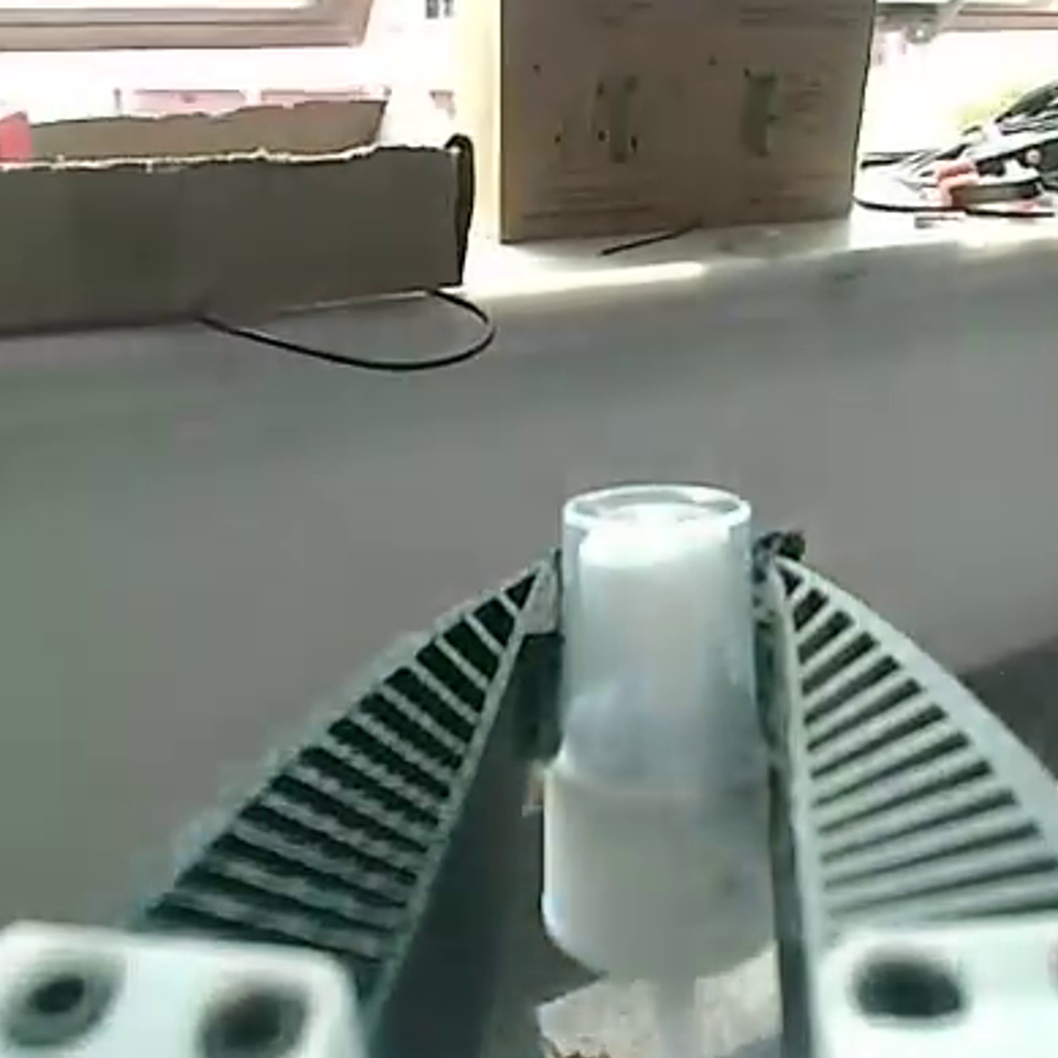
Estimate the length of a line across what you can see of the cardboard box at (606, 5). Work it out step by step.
True span ~ 18.5 cm
Opposite edges: (461, 5), (871, 5)
Span in pixels = 871 - 461 = 410 px
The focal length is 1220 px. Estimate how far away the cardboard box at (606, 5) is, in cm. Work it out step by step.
Depth = focal length * true span / span in pixels = 1220 * 18.5 / 410 = 55.0 cm
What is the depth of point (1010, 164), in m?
0.632
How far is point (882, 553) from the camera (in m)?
0.635
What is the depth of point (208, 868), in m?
0.090
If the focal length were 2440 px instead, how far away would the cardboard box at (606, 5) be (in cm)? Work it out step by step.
Depth = focal length * true span / span in pixels = 2440 * 18.5 / 410 = 110.1 cm
